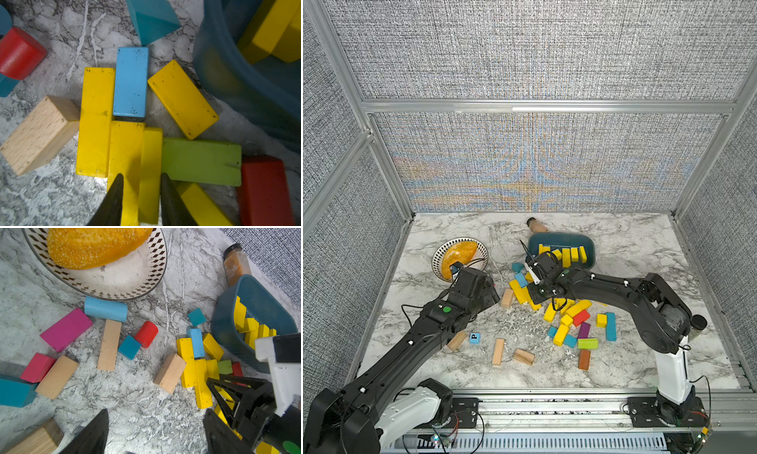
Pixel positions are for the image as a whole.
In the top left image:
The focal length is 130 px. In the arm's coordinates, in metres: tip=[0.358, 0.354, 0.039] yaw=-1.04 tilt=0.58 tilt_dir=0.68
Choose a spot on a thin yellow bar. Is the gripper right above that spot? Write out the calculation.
Thin yellow bar: at (150, 156)
Spot straight below the gripper: (142, 181)
Gap right in the picture ≈ 0.007 m
Gap up in the picture ≈ 0.018 m
Picture right, in the arm's axes = (cos(yaw), sin(yaw)) = (cos(-1.04), sin(-1.04)) = (0.506, -0.862)
Picture up, in the arm's axes = (-sin(yaw), cos(yaw)) = (0.862, 0.506)
Move = gap right * picture right + gap up * picture up = 0.007 * (0.506, -0.862) + 0.018 * (0.862, 0.506) = (0.019, 0.003) m
Goal = tip + move = (0.358, 0.354) + (0.019, 0.003) = (0.377, 0.357) m
Length of the move = sqrt(0.019^2 + 0.003^2) = 0.019 m
Lined up (within 0.02 m)? 0.019 < 0.02, so yes
